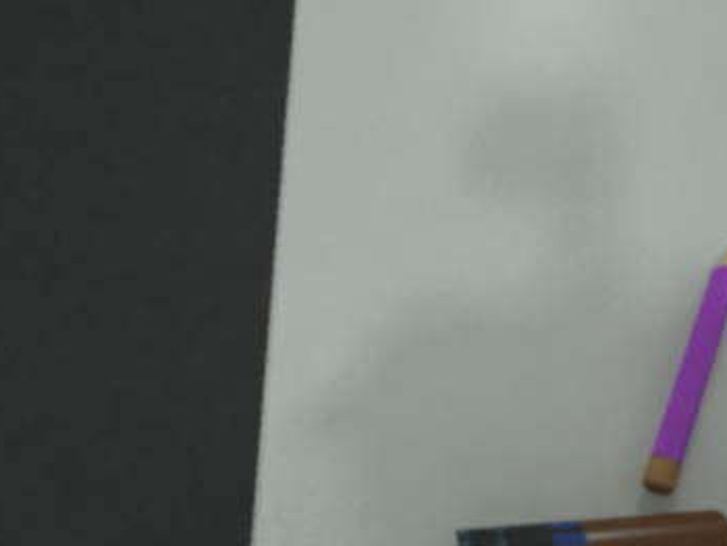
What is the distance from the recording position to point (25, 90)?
4.125ft

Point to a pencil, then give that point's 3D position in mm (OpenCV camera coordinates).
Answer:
(692, 378), at (98, 31, 173)

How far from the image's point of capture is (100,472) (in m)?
0.879

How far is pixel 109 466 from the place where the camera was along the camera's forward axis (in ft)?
2.894

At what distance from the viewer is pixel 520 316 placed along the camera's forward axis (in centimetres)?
19.9

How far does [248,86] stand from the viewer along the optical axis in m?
1.221

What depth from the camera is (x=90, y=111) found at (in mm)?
1219

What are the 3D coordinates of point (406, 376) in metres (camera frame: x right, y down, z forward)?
(0.014, 0.032, 0.192)

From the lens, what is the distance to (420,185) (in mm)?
229

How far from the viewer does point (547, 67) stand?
253 millimetres

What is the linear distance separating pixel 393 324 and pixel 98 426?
826 millimetres

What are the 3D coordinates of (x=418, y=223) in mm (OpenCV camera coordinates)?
(20, -17, 221)
